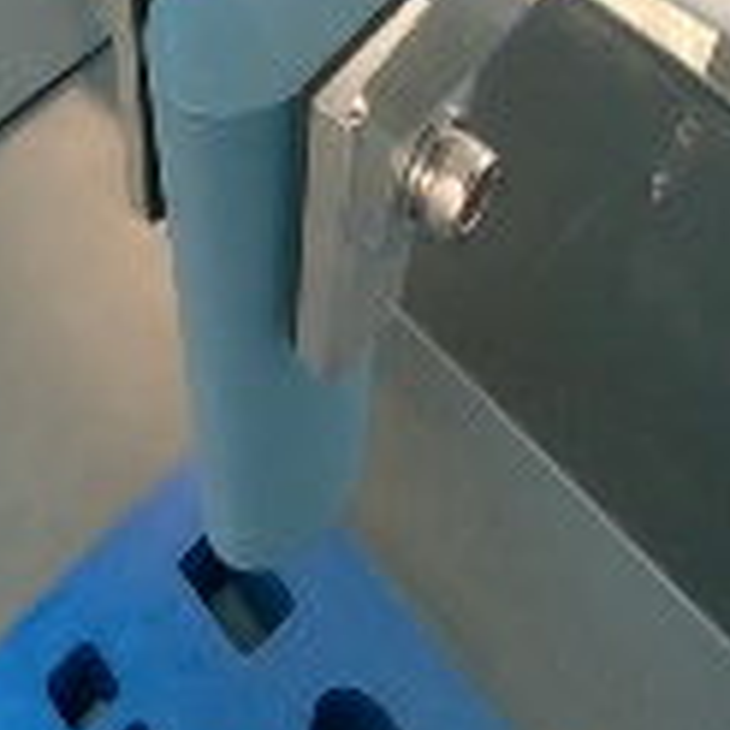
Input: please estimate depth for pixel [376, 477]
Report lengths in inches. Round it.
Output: approximately 18 in
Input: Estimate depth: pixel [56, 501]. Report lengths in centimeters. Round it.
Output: approximately 42 cm
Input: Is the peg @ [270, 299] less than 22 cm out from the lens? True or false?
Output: true
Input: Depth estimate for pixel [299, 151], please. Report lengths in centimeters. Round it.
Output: approximately 12 cm
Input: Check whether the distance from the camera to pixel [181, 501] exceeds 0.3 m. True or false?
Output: true
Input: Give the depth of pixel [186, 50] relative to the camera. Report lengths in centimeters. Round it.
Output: approximately 12 cm
